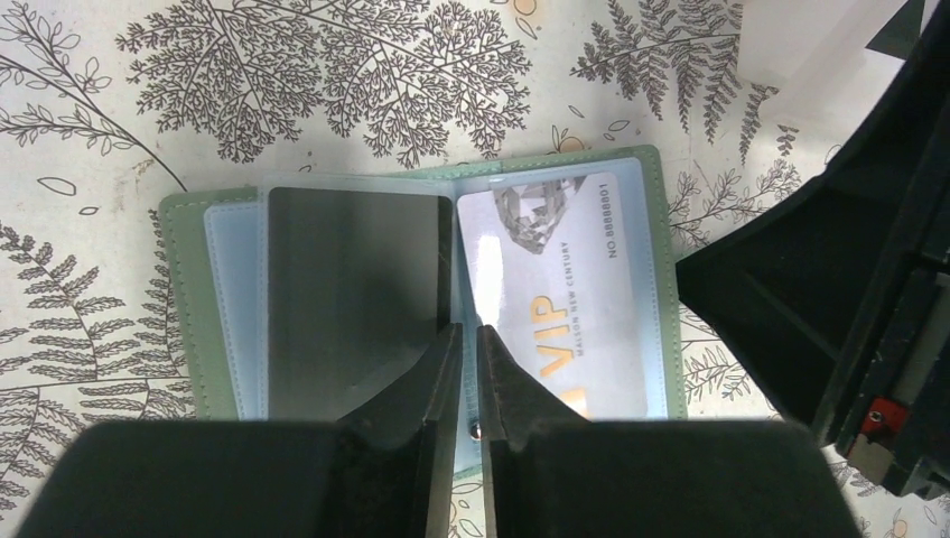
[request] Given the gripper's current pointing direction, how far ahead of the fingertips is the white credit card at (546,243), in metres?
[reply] The gripper's remaining advance to be level with the white credit card at (546,243) is 0.029m.
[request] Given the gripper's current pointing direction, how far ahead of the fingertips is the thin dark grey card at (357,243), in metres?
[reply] The gripper's remaining advance to be level with the thin dark grey card at (357,243) is 0.017m.
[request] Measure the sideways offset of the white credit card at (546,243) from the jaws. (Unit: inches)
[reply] The lateral move that lines the hand up with the white credit card at (546,243) is 1.0in to the right.
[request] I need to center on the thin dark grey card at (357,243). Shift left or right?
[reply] Compared with the jaws, the thin dark grey card at (357,243) is off to the left.
